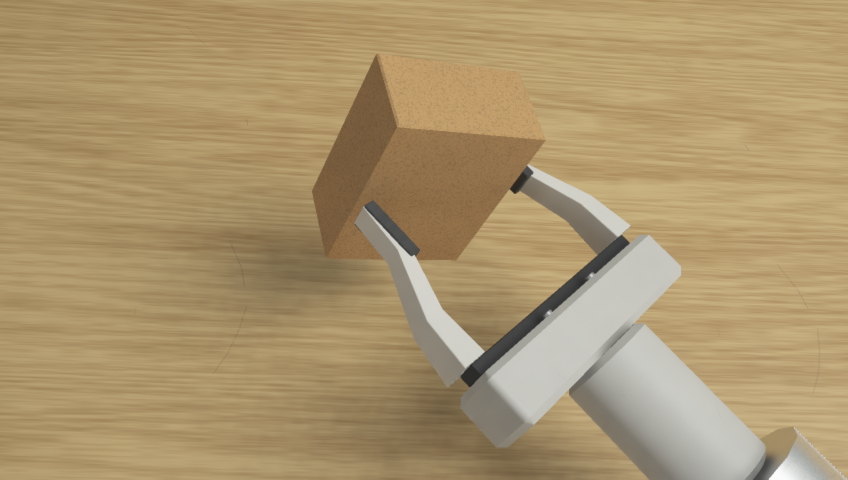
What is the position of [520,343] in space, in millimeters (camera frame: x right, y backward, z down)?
(38, -338, 40)

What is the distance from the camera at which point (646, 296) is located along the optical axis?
0.377 metres

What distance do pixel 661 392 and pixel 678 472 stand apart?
0.031 meters

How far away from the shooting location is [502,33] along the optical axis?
60.3cm

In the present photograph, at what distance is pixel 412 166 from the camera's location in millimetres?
354

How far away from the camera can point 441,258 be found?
424mm

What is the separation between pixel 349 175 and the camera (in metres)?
0.374

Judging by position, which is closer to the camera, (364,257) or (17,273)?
(364,257)

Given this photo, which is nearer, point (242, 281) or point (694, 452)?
point (694, 452)

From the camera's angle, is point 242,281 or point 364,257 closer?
point 364,257

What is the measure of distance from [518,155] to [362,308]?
0.502ft

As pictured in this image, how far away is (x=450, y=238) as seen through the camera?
1.344 ft

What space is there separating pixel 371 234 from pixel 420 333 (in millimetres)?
48

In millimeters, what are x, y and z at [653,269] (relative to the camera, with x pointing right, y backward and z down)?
(103, -389, 13)

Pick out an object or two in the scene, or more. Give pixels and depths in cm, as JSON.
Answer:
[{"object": "box", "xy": [425, 155], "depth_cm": 35.0}]

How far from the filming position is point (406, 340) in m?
0.469

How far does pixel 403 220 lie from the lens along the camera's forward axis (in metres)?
0.387

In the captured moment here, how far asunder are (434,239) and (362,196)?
2.20 inches
